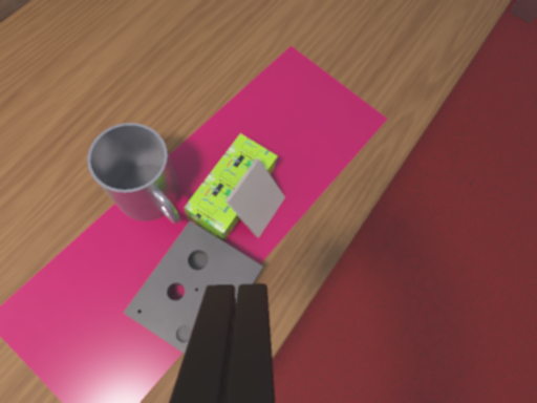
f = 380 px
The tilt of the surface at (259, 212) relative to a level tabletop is 53°.
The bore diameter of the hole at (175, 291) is 2.2 cm.
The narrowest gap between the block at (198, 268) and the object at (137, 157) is 1.1 cm.
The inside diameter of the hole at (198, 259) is 2.6 cm.
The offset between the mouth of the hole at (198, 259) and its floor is 2.3 cm.
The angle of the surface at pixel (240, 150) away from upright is 90°.
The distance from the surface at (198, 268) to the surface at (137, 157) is 17.5 cm.
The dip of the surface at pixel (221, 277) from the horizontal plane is 0°.
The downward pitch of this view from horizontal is 70°.
